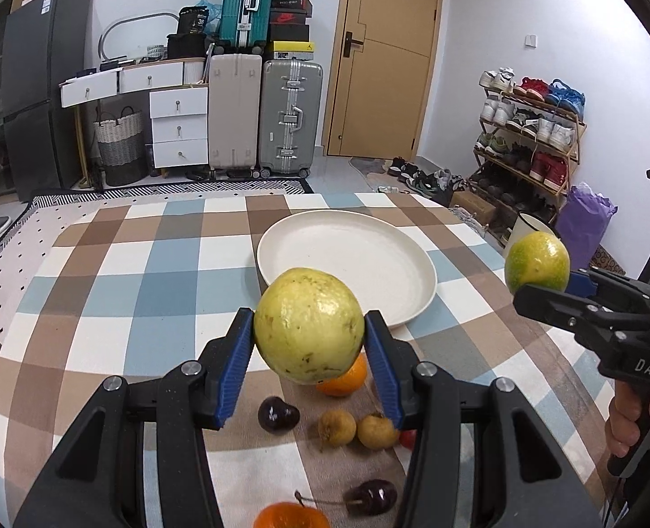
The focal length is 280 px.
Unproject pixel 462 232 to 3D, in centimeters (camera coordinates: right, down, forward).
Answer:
(24.2, -5.2, 43.9)

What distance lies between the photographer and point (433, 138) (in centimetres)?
218.5

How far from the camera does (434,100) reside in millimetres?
2033

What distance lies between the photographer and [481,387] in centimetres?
7.5

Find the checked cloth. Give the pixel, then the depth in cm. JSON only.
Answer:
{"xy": [92, 313], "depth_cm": 19.8}

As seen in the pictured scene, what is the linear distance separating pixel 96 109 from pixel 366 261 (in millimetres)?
2093

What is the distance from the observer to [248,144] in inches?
57.69

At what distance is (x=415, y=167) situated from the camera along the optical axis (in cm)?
190.7

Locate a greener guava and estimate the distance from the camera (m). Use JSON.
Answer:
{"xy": [537, 262], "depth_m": 0.119}

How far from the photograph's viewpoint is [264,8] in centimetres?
99.9

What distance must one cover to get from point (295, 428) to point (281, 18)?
184.3 centimetres

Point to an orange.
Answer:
[344, 378]

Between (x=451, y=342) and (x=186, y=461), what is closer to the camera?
(x=186, y=461)

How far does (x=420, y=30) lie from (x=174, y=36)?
1.91m

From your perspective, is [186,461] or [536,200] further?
[536,200]

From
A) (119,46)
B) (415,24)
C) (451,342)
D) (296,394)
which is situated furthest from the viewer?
(415,24)

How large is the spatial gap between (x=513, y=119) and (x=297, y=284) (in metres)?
1.68

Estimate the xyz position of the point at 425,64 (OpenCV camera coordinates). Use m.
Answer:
(0.914, -1.707, 1.810)

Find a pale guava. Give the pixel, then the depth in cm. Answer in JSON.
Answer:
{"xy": [309, 325], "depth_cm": 9.8}

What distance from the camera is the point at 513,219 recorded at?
1.31m

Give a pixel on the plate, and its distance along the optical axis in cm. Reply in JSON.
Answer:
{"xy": [405, 266], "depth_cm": 32.8}

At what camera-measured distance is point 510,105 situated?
1.13 meters
